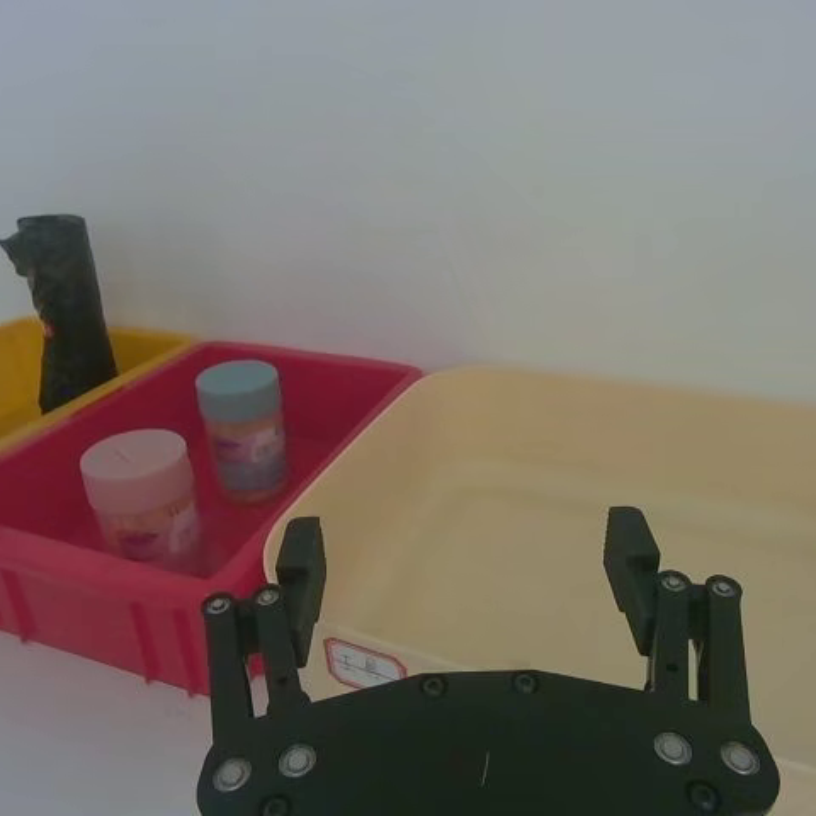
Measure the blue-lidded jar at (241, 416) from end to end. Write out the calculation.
Real size ≈ 8.6 cm
Opposite edges: (233, 363), (256, 501)
Size in pixels = √((256 − 233)² + (501 − 363)²) = 140 px
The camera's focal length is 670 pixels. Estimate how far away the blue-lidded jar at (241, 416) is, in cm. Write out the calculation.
Depth = focal length × real size / size in pixels = 670 × 8.6 / 140 = 41.2 cm
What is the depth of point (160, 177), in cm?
46.2
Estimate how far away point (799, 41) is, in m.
0.30
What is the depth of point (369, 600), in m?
0.35
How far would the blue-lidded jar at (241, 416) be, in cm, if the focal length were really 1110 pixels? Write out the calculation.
Depth = focal length × real size / size in pixels = 1110 × 8.6 / 140 = 68.2 cm
